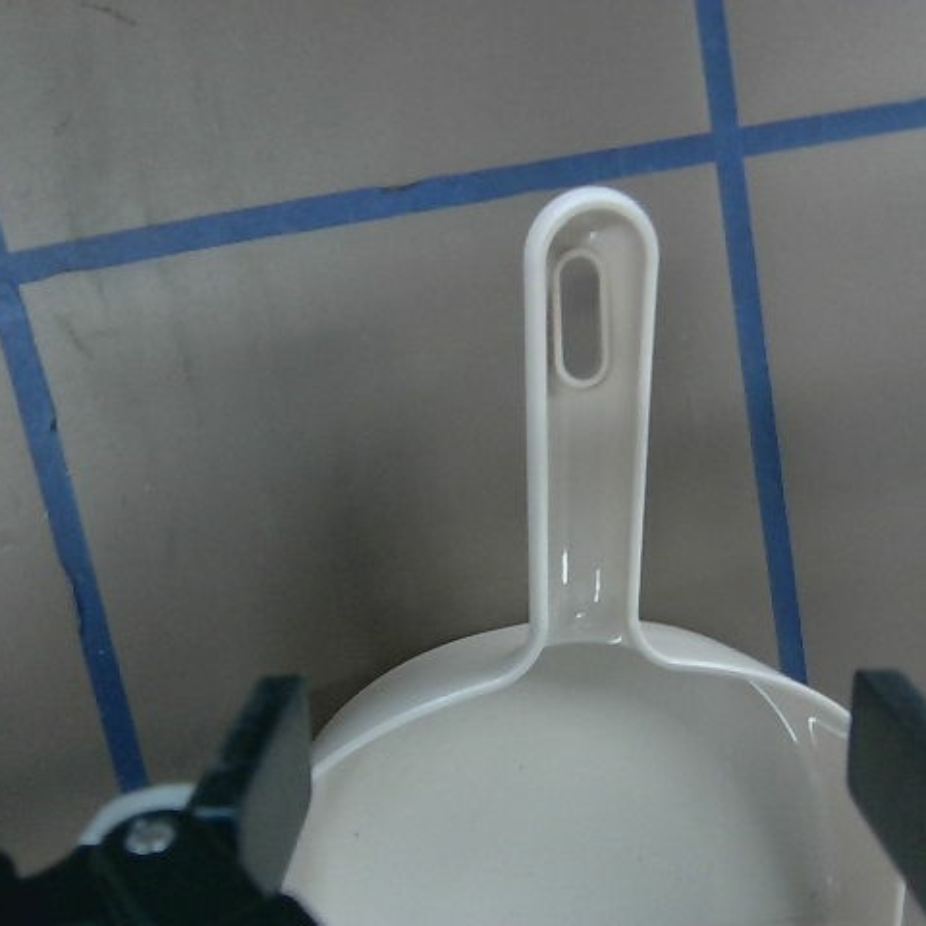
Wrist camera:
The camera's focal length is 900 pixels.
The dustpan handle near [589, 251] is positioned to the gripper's right.
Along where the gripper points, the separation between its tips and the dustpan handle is 16.4 centimetres.
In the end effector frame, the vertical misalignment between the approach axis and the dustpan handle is 7.7 centimetres up.
